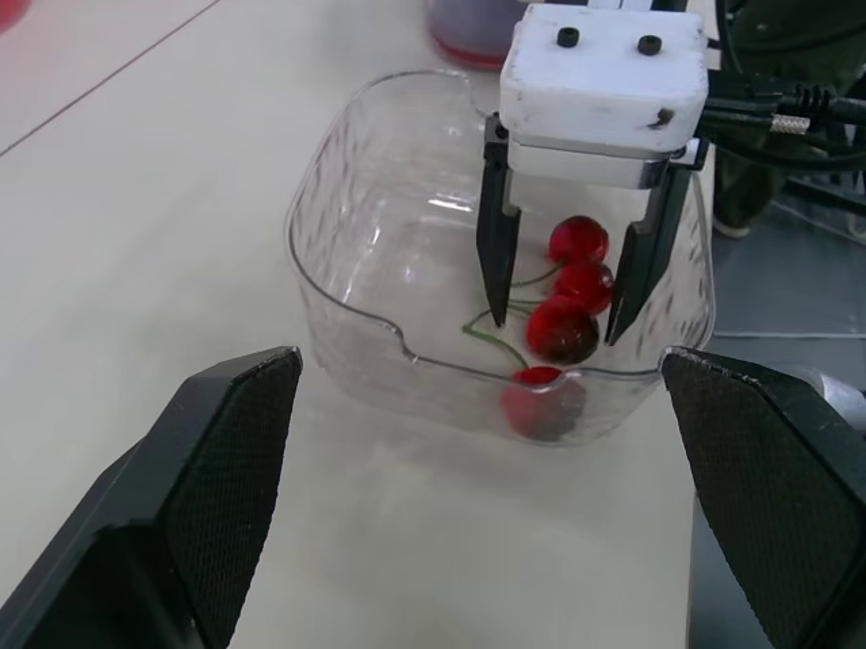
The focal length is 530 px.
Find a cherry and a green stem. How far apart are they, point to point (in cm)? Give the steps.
Cherry: at (578, 239), depth ≈ 27.1 cm
Green stem: at (470, 330), depth ≈ 26.0 cm
Offset in the image plane ≈ 7.2 cm
Depth offset = 27.1 - 26.0 = 1.1 cm
Distance = sqrt(offset in the image plane^2 + depth offset^2) = sqrt(7.2^2 + 1.1^2) = 7.3 cm
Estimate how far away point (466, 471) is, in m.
0.219
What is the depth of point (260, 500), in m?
0.079
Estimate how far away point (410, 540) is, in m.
0.200
